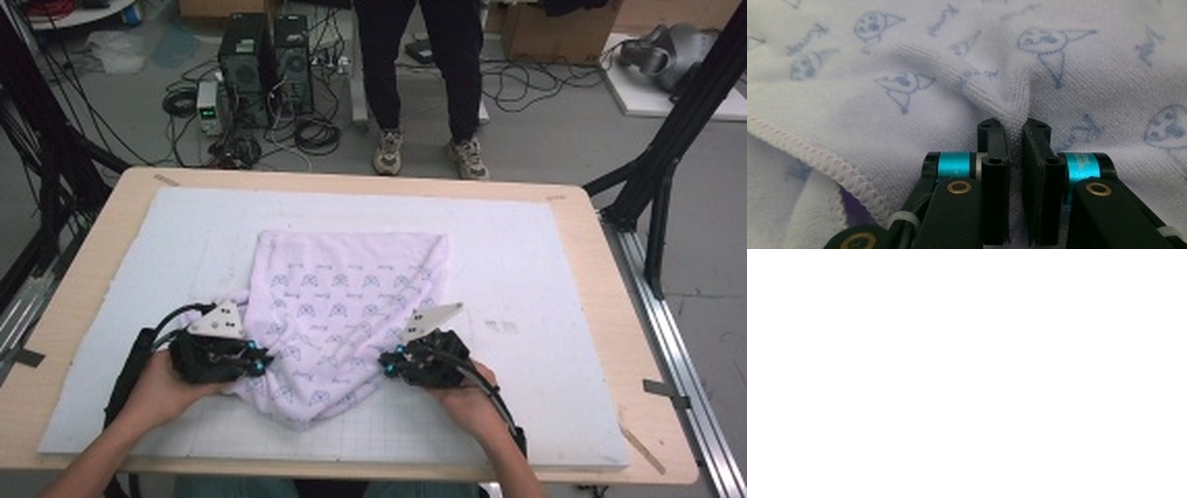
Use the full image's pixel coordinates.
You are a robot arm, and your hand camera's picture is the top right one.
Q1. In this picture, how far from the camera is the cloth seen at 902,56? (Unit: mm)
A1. I'd estimate 140 mm.

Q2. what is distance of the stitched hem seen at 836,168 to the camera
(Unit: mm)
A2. About 91 mm.

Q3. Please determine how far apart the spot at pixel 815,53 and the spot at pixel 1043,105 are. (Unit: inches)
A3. Looks like 4.9 in.

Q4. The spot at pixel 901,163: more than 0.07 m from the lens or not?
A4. yes

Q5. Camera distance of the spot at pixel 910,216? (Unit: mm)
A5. Around 66 mm.

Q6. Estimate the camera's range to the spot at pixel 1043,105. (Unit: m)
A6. 0.115 m.

